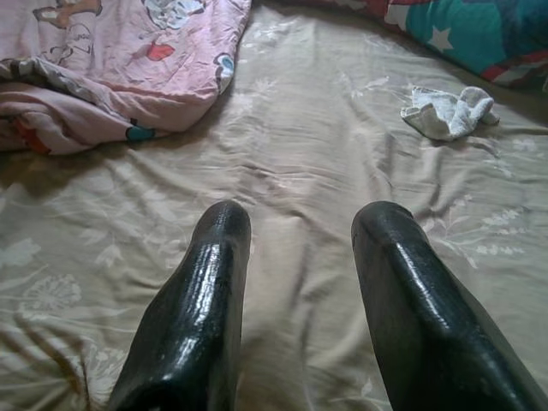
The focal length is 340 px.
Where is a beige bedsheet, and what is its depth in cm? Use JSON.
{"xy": [306, 141], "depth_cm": 54.5}
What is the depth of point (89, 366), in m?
0.304
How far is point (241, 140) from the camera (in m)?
0.532
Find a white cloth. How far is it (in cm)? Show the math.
Position in the image: (443, 116)
Edge pixels: (401, 114), (494, 113)
Span in the image = √((494 - 401)² + (114 - 113)²) = 93 px
Physical span ≈ 17.4 cm
Depth = focal length · physical span / span in the image = 340 · 17.4 / 93 = 63.6 cm
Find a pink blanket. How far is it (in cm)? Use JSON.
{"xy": [96, 72], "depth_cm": 56.8}
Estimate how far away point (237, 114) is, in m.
0.575
